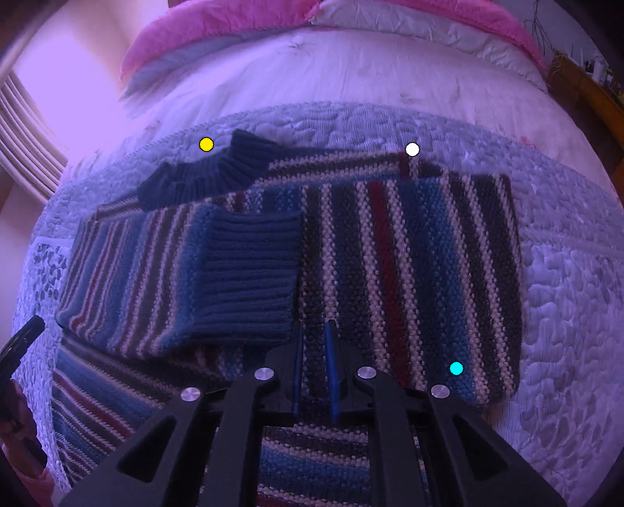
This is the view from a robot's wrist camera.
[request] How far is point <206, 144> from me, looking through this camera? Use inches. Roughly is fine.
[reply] 10
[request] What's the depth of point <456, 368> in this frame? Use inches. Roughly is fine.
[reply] 5
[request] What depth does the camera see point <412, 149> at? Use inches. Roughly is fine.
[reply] 7
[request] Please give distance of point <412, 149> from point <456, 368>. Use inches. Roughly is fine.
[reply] 7
